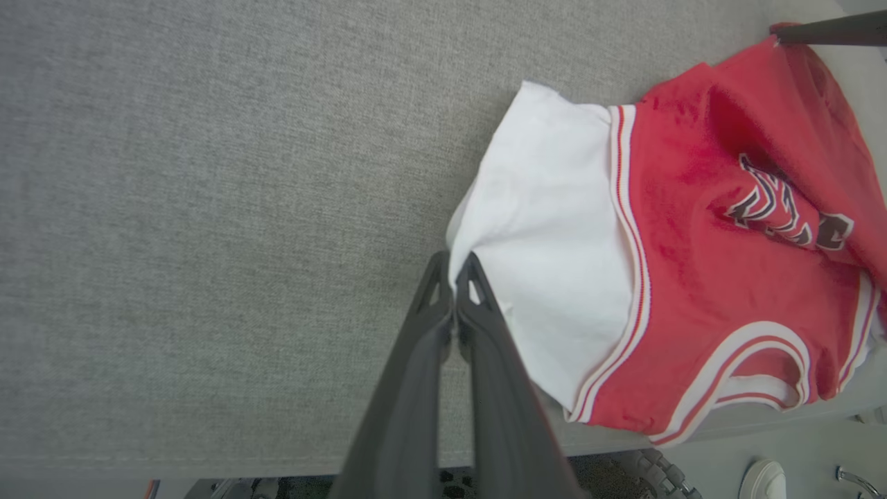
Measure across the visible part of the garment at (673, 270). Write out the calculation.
Real size ≈ 18.6 cm
Edge pixels: (642, 99), (701, 420)
Size in pixels = √((701 - 642)² + (420 - 99)²) = 326 px
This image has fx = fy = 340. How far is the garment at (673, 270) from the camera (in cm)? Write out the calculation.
Distance from the camera = focal length · real size / size in pixels = 340 · 18.6 / 326 = 19.4 cm
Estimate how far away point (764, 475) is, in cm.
71.8
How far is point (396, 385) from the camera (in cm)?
6.3
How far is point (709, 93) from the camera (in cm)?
17.4
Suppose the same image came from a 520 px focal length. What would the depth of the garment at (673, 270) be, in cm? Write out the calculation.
Distance from the camera = focal length · real size / size in pixels = 520 · 18.6 / 326 = 29.7 cm
